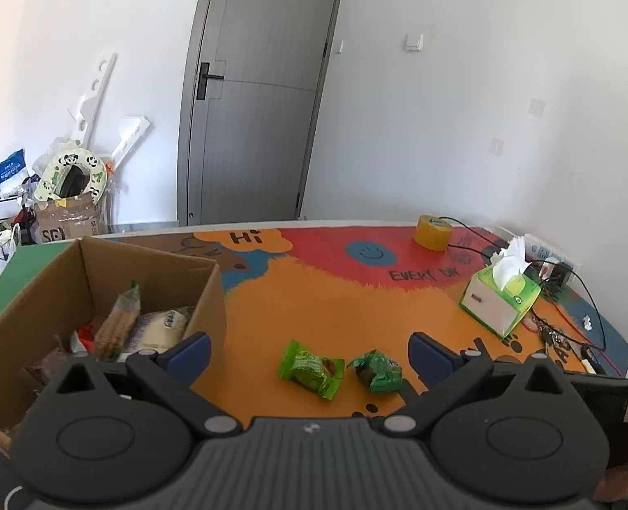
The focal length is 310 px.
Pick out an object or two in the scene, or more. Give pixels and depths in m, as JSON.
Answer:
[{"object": "open brown cardboard box", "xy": [209, 294], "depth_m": 0.221}, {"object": "grey door", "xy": [248, 107], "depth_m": 1.730}, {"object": "shipping carton", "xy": [69, 221], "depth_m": 1.247}, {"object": "tissue box", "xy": [497, 299], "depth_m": 0.385}]

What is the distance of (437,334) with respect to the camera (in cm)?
38.0

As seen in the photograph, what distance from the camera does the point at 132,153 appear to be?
1.535 meters

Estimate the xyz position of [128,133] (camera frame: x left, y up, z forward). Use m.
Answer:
(1.053, 0.696, 1.407)

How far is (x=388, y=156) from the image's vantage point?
4.383 feet

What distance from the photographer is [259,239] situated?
1.722 ft

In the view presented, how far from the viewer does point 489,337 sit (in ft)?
1.276

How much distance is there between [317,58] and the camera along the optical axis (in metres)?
1.725

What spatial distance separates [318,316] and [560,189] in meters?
0.791

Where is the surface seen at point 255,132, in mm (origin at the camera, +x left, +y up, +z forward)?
(377, 789, 1836)

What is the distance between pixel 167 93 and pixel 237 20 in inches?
24.12

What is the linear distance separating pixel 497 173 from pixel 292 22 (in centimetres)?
156.1

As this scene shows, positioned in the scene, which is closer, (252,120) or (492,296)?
(492,296)

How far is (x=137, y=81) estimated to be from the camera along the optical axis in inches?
52.42

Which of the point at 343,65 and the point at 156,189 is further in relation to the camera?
the point at 156,189

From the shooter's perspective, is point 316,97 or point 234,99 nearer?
point 234,99

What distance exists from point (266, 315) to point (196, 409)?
302 mm

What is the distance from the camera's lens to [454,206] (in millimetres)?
1029
